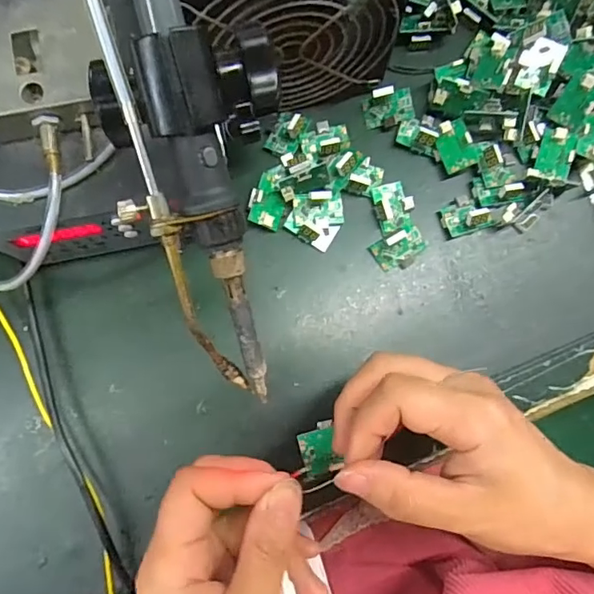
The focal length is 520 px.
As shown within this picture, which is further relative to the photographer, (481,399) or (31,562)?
(31,562)

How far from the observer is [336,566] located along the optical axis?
321mm

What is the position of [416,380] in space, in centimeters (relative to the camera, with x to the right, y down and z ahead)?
(5.0, 3.5, 21.9)

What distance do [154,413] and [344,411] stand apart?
0.13 meters

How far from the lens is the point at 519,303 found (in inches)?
12.69

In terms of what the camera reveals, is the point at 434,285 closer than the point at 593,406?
Yes

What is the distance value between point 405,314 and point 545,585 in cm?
15.6

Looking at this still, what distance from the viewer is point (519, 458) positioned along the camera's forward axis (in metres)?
0.21

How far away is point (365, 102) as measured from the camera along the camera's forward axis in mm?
334

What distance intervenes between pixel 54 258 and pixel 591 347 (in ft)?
1.07

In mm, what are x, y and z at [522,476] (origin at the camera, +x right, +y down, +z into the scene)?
(91, 72, 209)

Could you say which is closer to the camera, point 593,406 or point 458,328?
point 458,328

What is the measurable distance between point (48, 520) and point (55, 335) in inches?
4.22

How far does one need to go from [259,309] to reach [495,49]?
21.2 cm

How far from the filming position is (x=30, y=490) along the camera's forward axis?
0.987ft

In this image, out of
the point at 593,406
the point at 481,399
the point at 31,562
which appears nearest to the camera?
the point at 481,399

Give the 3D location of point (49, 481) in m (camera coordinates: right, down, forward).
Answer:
(-0.144, 0.107, 0.301)

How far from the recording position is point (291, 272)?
0.32 meters

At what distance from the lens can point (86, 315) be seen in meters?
0.32

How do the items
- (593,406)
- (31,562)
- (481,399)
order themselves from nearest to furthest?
(481,399), (31,562), (593,406)

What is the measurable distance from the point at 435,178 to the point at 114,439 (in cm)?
25.5

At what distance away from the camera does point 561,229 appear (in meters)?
0.33

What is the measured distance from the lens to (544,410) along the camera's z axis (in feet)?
1.03
